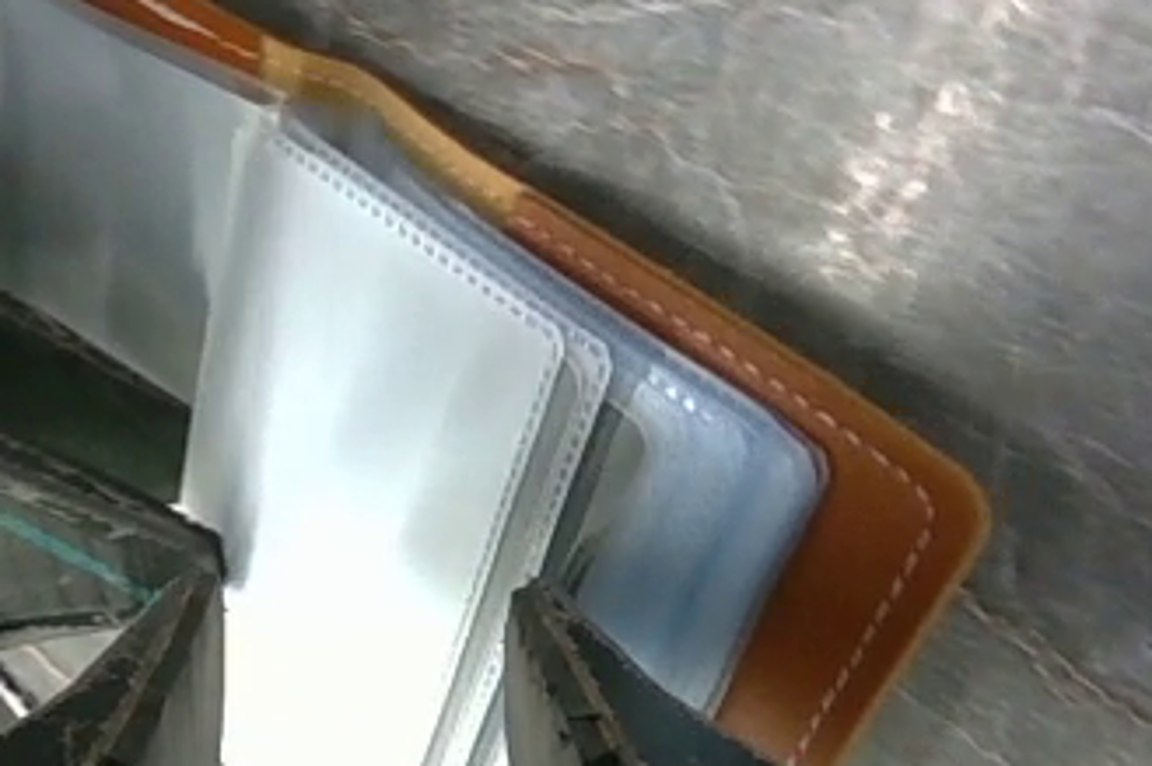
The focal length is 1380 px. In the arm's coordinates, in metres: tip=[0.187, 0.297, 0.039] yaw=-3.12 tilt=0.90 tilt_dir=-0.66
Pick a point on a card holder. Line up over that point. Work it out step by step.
Card holder: pixel (894, 536)
Where the gripper would land: (450, 563)
Error right in the image ≈ 0.047 m
Error up in the image ≈ 0.015 m
Image right, in the arm's axes = (cos(yaw), sin(yaw)) = (cos(-3.12), sin(-3.12)) = (-1.000, -0.022)
Image up, in the arm's axes = (-sin(yaw), cos(yaw)) = (0.022, -1.000)
Move = error right * image right + error up * image up = 0.047 * (-1.000, -0.022) + 0.015 * (0.022, -1.000) = (-0.047, -0.016) m
New position = tip + move = (0.187, 0.297) + (-0.047, -0.016) = (0.140, 0.281) m
Distance to move = sqrt((-0.047)^2 + (-0.016)^2) = 0.050 m
Lined up to begin with (within 0.02 m)? 0.050 >= 0.02, so no
